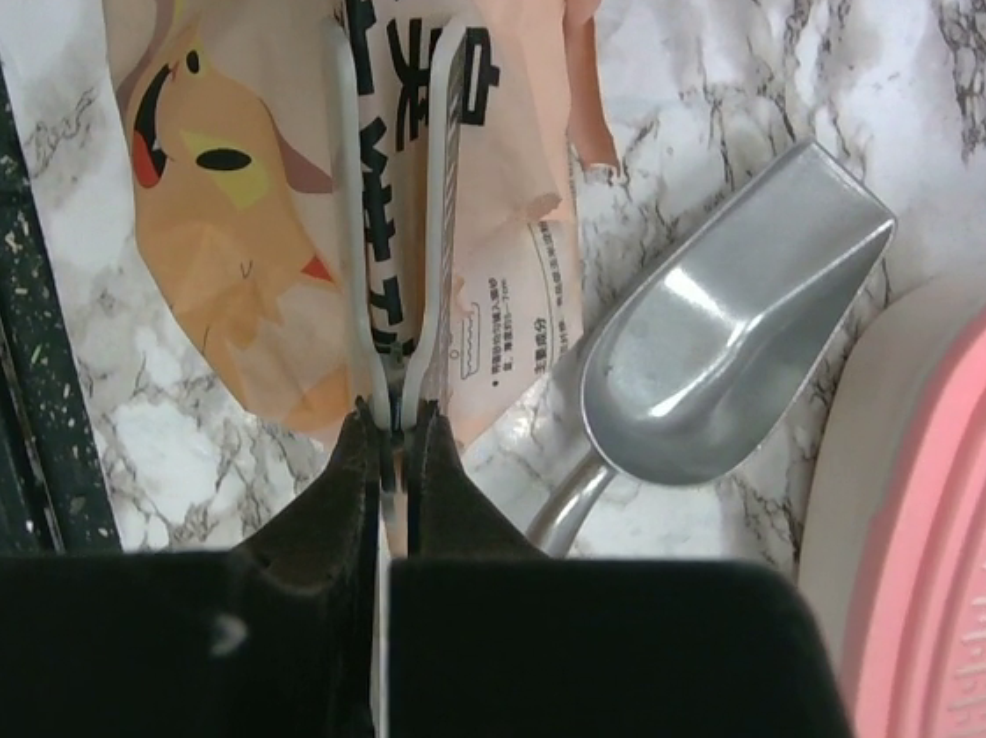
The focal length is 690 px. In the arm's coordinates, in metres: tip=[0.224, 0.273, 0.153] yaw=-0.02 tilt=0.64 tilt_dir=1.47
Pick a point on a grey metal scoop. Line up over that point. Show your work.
Grey metal scoop: at (696, 366)
Spot straight below the gripper: (397, 303)
Error right in the picture ≈ 0.128 m
Error up in the picture ≈ -0.029 m
Picture right, in the arm's axes = (cos(yaw), sin(yaw)) = (cos(-0.02), sin(-0.02)) = (1.000, -0.020)
Picture up, in the arm's axes = (-sin(yaw), cos(yaw)) = (0.020, 1.000)
Move = error right × picture right + error up × picture up = 0.128 × (1.000, -0.020) + (-0.029) × (0.020, 1.000) = (0.127, -0.032) m
New position = tip + move = (0.224, 0.273) + (0.127, -0.032) = (0.351, 0.241) m
Distance to move = √(0.127² + (-0.032)²) = 0.131 m
Lined up before moving (within 0.02 m)? 0.131 ≥ 0.02, so no
